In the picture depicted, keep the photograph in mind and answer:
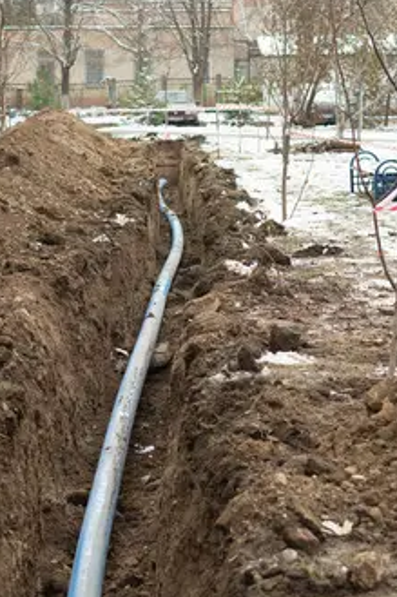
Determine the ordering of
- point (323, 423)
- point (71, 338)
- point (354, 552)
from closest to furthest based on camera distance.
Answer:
point (354, 552)
point (323, 423)
point (71, 338)

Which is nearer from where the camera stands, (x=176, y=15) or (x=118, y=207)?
(x=118, y=207)

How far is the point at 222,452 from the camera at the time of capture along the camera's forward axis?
5.69 m

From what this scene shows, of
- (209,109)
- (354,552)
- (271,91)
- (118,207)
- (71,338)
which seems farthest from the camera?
(209,109)

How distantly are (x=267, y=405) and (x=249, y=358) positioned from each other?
34.7 inches

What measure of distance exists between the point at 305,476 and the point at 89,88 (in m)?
48.6

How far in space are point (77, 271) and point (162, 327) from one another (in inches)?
47.7

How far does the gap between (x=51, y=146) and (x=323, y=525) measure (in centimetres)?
1397

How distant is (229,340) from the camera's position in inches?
296

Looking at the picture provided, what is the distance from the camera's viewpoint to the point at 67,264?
10250 mm

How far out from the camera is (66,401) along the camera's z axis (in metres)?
8.15

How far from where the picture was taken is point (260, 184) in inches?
765

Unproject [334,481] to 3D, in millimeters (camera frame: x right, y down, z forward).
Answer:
(584, 787, 5187)

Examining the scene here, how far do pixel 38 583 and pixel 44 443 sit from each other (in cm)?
114

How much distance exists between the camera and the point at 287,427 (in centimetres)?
581

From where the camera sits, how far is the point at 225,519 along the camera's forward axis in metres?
4.96

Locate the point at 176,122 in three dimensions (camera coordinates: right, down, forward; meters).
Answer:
(-0.67, -5.46, 36.87)

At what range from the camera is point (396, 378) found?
6.38 meters

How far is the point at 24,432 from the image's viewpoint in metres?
6.60

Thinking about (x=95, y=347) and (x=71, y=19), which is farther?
(x=71, y=19)

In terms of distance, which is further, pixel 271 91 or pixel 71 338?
pixel 271 91

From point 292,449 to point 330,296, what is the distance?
4.04 metres

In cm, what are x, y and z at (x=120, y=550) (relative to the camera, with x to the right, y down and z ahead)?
(-44, 142, 673)
